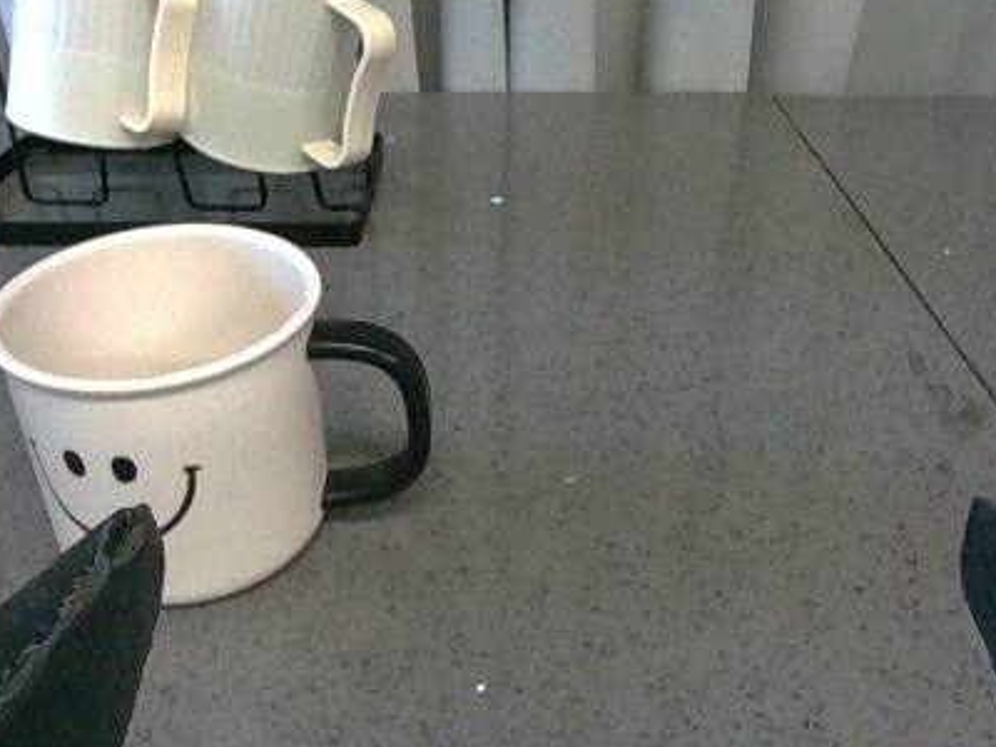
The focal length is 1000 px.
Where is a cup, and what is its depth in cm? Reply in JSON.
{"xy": [155, 347], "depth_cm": 34.7}
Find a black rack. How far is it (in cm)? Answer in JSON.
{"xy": [33, 192], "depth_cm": 57.9}
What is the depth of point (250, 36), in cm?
43.3
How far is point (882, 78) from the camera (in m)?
0.747
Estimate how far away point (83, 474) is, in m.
0.272
